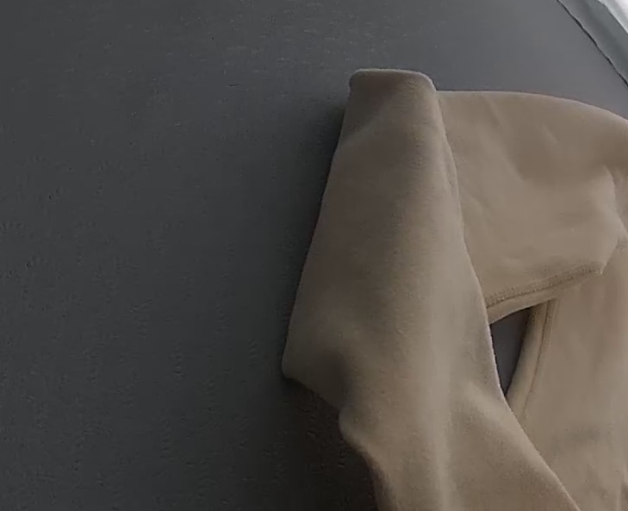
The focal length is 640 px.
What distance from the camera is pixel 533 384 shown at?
240 millimetres

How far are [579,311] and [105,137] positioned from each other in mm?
218

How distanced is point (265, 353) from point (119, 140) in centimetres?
8.1

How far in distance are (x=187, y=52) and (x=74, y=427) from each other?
14.6cm

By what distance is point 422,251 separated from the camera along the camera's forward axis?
0.18 m

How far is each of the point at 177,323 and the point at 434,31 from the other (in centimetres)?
25.4

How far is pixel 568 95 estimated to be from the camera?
43.5 cm

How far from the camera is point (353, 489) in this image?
0.18 metres

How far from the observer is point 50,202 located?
0.17m

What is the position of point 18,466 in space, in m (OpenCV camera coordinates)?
(-0.070, 0.045, 0.134)

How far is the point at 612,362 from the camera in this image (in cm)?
28.4

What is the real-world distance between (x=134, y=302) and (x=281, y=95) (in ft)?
0.37

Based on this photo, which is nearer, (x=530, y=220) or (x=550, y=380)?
(x=550, y=380)

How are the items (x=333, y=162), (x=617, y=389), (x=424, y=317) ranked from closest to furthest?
(x=424, y=317) < (x=333, y=162) < (x=617, y=389)

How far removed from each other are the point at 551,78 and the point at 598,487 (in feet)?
0.98

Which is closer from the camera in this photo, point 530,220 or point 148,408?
point 148,408

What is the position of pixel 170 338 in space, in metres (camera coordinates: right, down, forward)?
(-0.039, 0.022, 0.173)

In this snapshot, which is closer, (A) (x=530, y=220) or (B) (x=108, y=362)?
(B) (x=108, y=362)

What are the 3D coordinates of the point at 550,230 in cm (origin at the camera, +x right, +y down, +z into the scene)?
(10.7, -1.5, 28.5)

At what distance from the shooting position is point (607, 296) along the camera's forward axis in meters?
0.31

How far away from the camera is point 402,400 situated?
0.15 meters

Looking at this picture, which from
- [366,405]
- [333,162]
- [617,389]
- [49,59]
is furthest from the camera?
[617,389]

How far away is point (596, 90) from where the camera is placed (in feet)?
1.59
